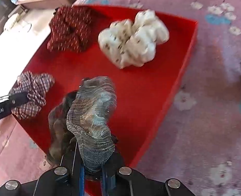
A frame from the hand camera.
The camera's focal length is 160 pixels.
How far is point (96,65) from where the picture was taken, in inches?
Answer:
9.2 inches or so.
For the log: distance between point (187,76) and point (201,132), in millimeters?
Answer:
Roughly 71 millimeters in a straight line.
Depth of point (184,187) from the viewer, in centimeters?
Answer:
It's roughly 6.7 centimeters from the lens.
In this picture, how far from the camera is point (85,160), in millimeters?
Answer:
Around 88 millimeters.
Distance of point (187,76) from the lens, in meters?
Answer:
The depth is 0.190 meters.
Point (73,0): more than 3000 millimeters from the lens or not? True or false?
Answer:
false
